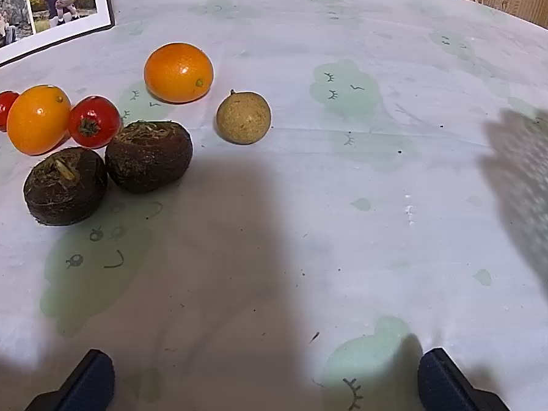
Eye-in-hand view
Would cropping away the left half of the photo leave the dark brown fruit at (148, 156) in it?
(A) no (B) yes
A
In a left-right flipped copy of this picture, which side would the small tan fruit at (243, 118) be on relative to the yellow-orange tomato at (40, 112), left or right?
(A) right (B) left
B
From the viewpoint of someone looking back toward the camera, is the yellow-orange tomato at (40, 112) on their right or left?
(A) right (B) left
A
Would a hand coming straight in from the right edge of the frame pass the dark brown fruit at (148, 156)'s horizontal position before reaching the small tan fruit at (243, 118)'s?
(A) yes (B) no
B
